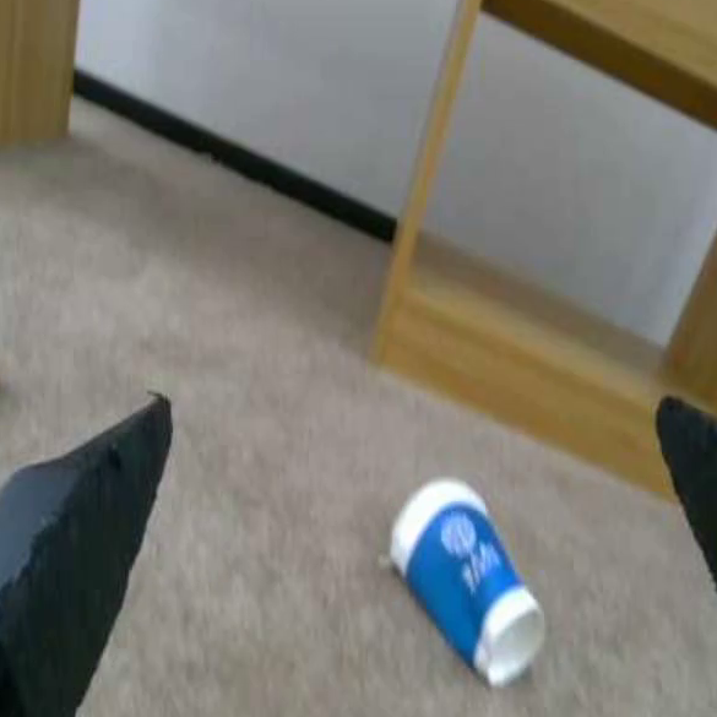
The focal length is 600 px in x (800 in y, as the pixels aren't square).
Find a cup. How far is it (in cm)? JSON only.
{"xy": [451, 559], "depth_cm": 47.8}
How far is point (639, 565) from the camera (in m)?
0.696
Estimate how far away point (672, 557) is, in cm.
74.2
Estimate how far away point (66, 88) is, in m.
1.157
